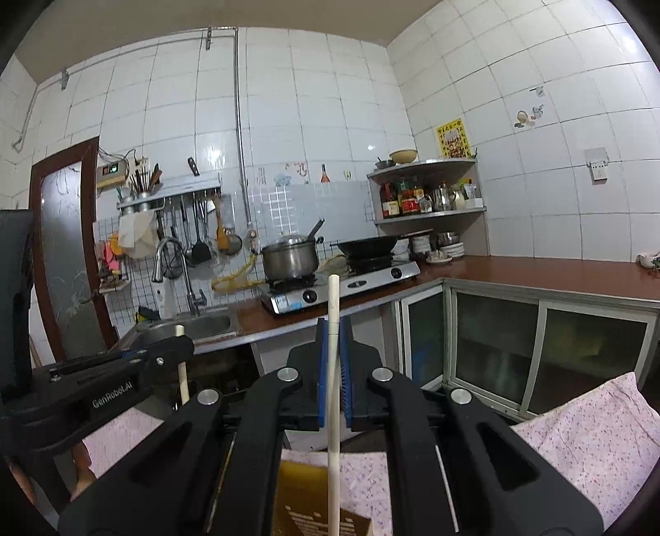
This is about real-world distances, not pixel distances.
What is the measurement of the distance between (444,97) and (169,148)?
1838 millimetres

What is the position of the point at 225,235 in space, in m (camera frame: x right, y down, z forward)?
(-0.531, -0.138, 1.224)

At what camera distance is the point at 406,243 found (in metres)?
1.601

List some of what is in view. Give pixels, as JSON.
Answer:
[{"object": "yellow perforated holder", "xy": [312, 499]}]

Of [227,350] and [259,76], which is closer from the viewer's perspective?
[227,350]

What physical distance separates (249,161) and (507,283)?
4.690 feet

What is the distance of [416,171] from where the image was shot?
60.13 inches

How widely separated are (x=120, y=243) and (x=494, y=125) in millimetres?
2163

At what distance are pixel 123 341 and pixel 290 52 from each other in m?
2.043

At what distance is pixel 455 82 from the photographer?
4.213 feet

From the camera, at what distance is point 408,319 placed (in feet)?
3.564

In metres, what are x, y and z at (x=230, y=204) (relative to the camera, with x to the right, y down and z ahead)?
(-0.526, -0.306, 1.256)

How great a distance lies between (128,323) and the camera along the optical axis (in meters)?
1.071

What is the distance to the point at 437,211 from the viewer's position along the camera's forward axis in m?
1.420

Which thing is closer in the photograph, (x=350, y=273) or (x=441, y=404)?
(x=441, y=404)

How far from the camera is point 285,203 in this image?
4.692 ft

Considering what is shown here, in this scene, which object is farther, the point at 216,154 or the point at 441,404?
the point at 216,154

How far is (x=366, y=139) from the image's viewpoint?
5.412ft
